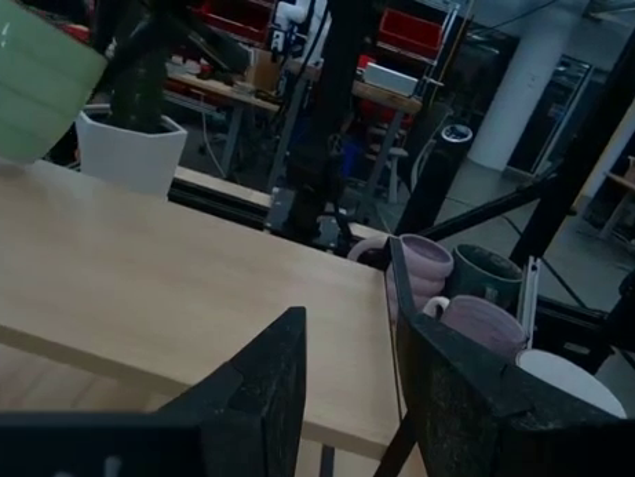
As viewed from the wrist camera, by how much is the green mug at pixel (x=11, y=75) above or below the gripper's line? -> Up 0.066 meters
The green mug at pixel (x=11, y=75), left of the hand or right of it? -> Left
The green mug at pixel (x=11, y=75): still ahead of the fingertips after they advance 0.099 meters in the direction they face? -> Yes
